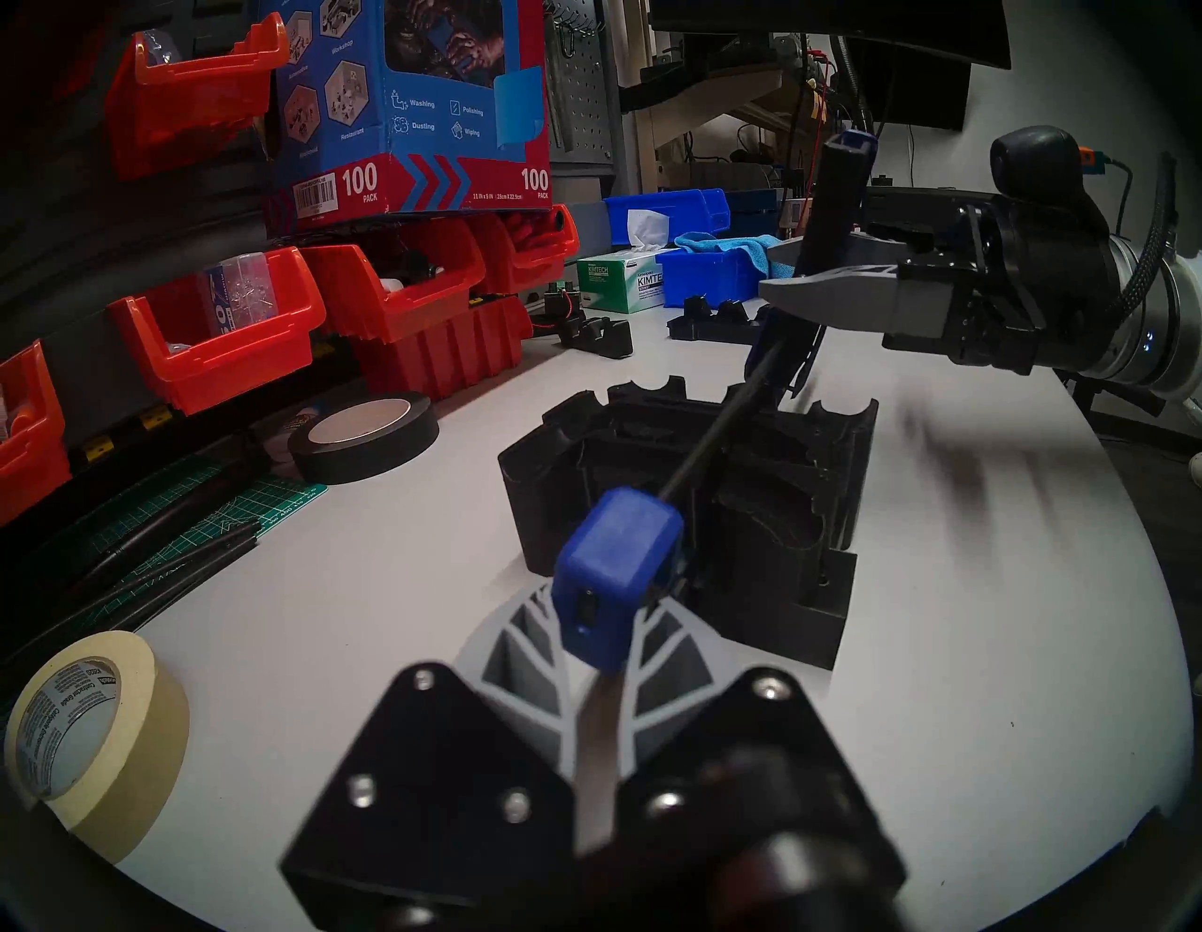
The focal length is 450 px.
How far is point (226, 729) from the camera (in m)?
0.143
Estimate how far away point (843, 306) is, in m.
0.188
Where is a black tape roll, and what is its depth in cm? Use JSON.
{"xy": [363, 436], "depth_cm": 30.7}
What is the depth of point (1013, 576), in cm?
16.2
